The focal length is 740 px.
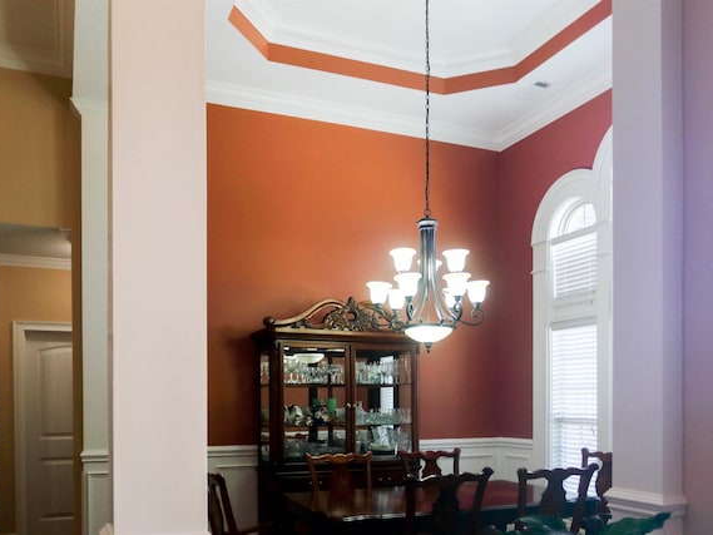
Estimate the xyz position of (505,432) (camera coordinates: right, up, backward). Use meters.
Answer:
(1.25, -1.39, -6.19)

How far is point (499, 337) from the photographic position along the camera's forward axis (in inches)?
250

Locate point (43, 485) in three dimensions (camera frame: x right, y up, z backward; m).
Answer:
(-3.03, -2.11, -7.09)

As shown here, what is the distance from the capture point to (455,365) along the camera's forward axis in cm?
620

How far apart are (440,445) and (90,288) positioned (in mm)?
3053

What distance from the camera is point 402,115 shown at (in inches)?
243

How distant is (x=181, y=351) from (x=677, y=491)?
1795 millimetres

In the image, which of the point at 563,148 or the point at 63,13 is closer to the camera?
the point at 63,13

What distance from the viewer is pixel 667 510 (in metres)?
2.51

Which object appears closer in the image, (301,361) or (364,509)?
(364,509)

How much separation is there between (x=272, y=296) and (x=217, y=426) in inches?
41.1

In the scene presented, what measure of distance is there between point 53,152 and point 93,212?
2.04 ft

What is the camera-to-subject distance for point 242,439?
5413 mm

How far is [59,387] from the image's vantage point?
736cm

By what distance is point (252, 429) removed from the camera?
17.9 feet

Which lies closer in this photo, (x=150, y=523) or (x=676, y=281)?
(x=150, y=523)

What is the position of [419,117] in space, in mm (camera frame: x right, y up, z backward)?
(526, 1263, -6187)

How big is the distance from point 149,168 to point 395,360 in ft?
13.2

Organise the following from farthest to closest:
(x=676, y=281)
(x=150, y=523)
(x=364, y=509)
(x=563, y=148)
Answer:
(x=563, y=148)
(x=364, y=509)
(x=676, y=281)
(x=150, y=523)

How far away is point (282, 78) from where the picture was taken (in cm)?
548

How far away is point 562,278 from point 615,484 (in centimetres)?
305

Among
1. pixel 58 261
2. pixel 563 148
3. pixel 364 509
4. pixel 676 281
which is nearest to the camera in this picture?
pixel 676 281

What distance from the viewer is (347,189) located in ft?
19.7
